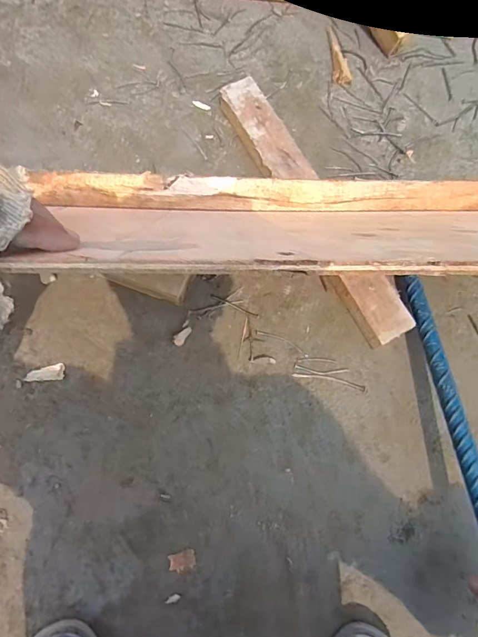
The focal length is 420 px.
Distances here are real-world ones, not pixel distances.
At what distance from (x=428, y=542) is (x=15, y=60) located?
0.972 meters

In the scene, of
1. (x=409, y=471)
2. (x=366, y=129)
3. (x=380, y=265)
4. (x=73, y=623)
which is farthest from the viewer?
(x=366, y=129)

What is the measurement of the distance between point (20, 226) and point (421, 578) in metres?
0.568

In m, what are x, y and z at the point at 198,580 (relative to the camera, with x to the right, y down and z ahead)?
(-0.048, 0.309, 0.494)

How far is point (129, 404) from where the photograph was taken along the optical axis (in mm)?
550

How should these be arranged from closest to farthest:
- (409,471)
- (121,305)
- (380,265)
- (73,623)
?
(380,265) → (73,623) → (409,471) → (121,305)

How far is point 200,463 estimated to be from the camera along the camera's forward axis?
0.534m

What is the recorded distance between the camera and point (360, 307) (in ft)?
1.826

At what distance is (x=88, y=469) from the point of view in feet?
1.724

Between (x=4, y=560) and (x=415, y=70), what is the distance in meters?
0.955

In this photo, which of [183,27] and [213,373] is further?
[183,27]

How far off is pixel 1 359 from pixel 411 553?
0.582 m

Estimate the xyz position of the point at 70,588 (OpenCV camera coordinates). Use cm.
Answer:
(-19.6, 31.4, 48.8)

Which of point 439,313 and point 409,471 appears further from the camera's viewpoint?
point 439,313

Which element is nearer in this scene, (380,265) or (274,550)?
(380,265)

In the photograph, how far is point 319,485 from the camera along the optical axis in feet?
1.730

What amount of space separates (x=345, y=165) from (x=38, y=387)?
1.833 ft

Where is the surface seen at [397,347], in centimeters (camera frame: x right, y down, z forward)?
(22.0, 4.0, 58.1)

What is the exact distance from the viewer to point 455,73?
73.0 centimetres

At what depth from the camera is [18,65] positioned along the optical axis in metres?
0.723

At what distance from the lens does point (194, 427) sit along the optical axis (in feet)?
1.787

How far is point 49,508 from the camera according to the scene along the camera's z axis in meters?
0.511

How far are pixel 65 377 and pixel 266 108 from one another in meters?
0.496
